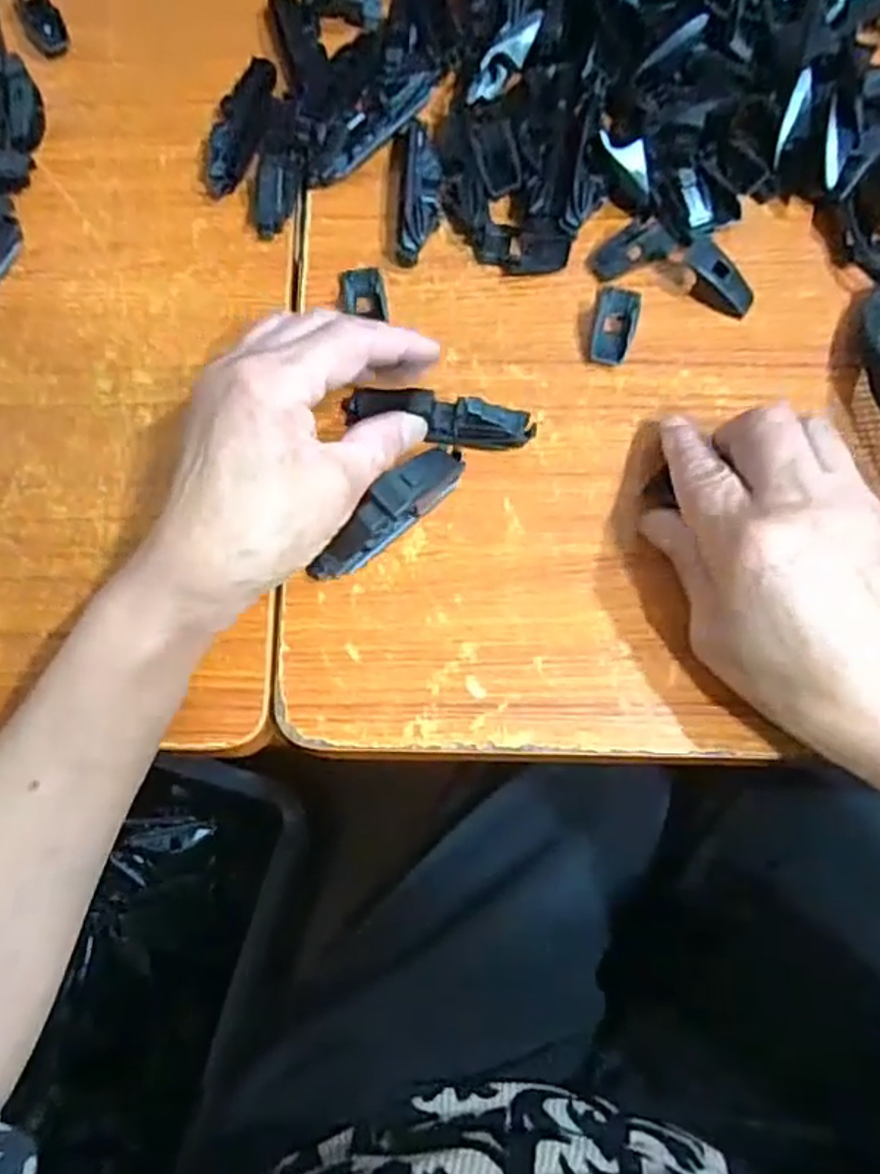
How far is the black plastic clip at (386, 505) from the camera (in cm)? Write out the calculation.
Opposite edges: (309, 576), (457, 450)
Real size ≈ 8.2 cm
Apparent size = √((457 − 309)² + (576 − 450)²) = 194 px
Focal length ≈ 820 px
Distance from the camera = focal length × real size ÷ apparent size = 820 × 8.2 ÷ 194 = 34.7 cm
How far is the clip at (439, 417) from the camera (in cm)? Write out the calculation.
Opposite edges: (342, 402), (535, 434)
Real size ≈ 8.6 cm
Apparent size = √((535 − 342)² + (434 − 402)²) = 196 px
Distance from the camera = focal length × real size ÷ apparent size = 820 × 8.6 ÷ 196 = 36.0 cm
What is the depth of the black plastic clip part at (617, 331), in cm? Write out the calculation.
Opposite edges: (621, 288), (605, 366)
Real size ≈ 3.7 cm
Apparent size = √((621 − 605)² + (366 − 288)²) = 80 px
Distance from the camera = focal length × real size ÷ apparent size = 820 × 3.7 ÷ 80 = 37.9 cm
